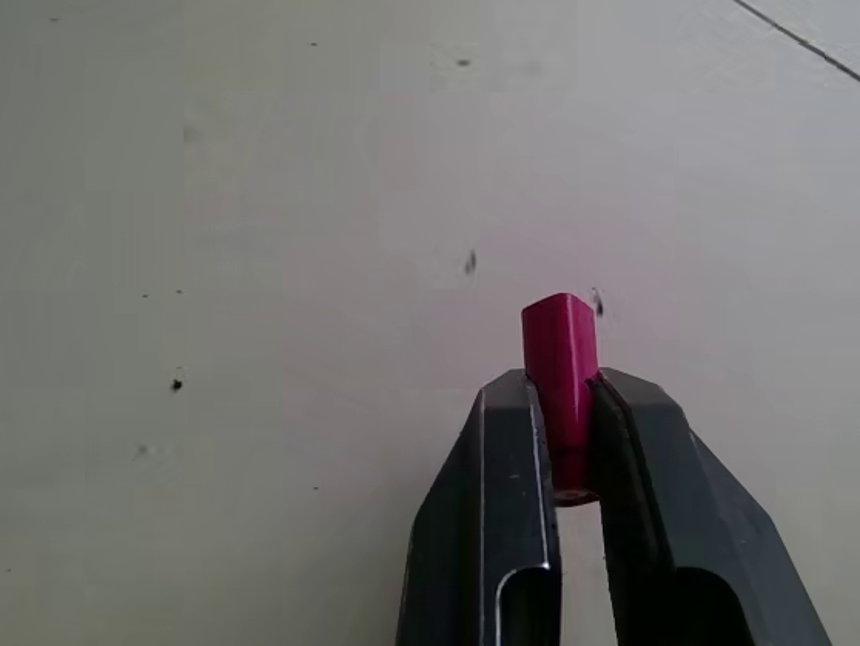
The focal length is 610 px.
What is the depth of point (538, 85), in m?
0.18
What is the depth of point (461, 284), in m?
0.14
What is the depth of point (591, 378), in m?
0.09
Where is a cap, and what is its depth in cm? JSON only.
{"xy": [564, 373], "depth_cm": 9.2}
